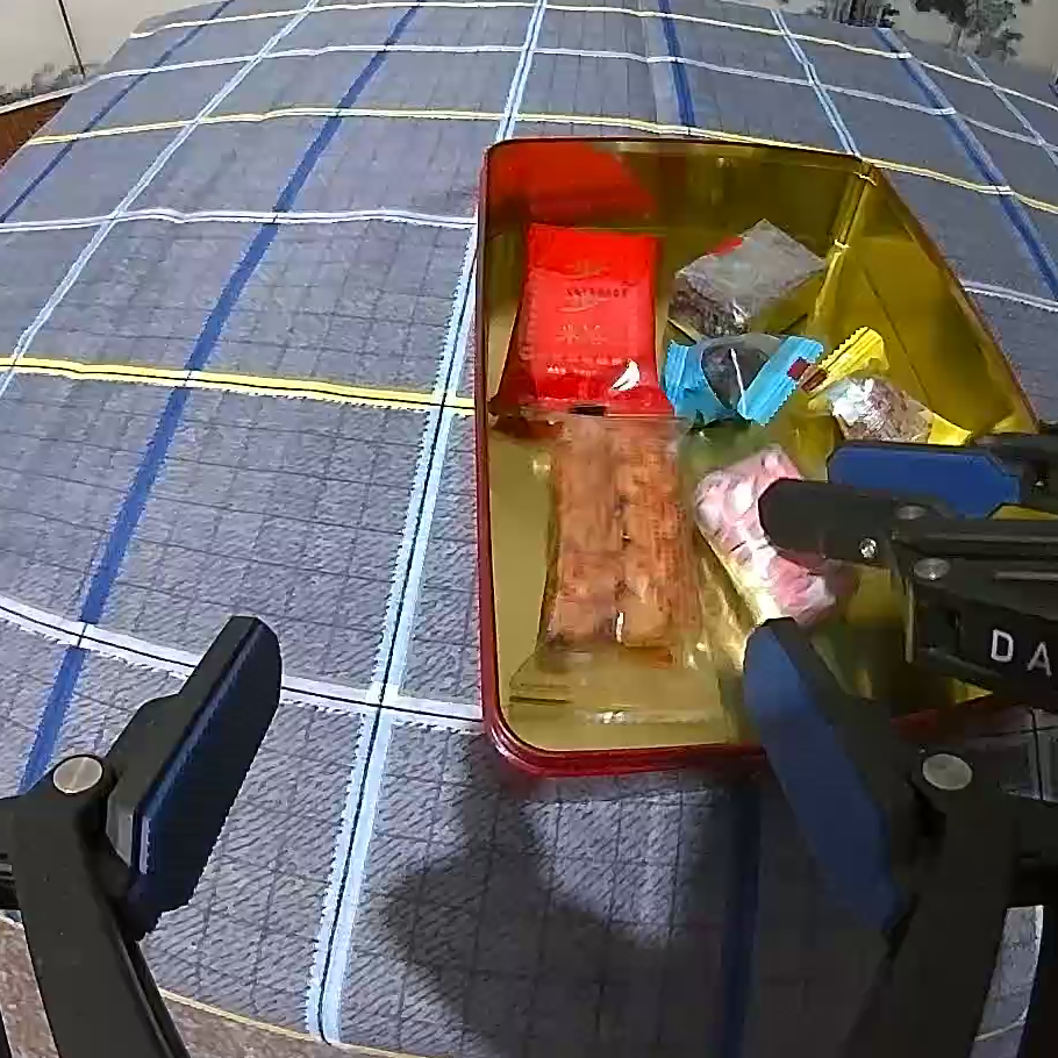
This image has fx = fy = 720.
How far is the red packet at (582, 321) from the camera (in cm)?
25.9
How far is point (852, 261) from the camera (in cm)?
29.9
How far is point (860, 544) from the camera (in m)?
0.148
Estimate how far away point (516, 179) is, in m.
0.281
